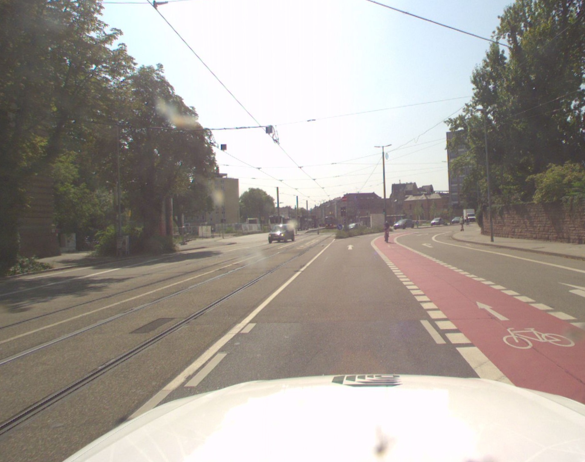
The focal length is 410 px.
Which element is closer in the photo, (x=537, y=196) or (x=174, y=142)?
(x=537, y=196)

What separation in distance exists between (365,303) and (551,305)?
10.6 ft

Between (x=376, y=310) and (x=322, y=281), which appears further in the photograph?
(x=322, y=281)

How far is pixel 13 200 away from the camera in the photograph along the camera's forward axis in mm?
19092

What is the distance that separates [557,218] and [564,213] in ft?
2.77

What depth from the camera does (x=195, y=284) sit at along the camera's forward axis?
1189 cm

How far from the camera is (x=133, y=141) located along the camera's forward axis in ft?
101

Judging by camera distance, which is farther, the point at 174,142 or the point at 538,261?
the point at 174,142

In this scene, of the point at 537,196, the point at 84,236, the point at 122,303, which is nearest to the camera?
the point at 122,303

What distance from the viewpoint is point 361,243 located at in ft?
104

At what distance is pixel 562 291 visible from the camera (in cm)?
764

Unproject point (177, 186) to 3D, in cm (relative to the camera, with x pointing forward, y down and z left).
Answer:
(3424, -347, 862)

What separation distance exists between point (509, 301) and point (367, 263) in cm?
860

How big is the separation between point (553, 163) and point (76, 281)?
2541cm

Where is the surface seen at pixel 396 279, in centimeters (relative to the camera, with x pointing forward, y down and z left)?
(1065, 126, -281)

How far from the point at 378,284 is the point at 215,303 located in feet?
12.5

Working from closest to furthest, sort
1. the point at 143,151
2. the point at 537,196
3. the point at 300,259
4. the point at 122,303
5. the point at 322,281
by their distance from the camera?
1. the point at 122,303
2. the point at 322,281
3. the point at 300,259
4. the point at 537,196
5. the point at 143,151

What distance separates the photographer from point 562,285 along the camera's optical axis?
8.33m

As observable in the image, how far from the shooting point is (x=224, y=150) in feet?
72.7

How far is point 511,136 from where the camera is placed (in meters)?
27.0

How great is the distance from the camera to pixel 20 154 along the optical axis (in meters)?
21.0

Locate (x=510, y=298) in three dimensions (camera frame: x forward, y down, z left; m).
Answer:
(7.21, 1.25, -4.10)

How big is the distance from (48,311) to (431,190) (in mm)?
52742
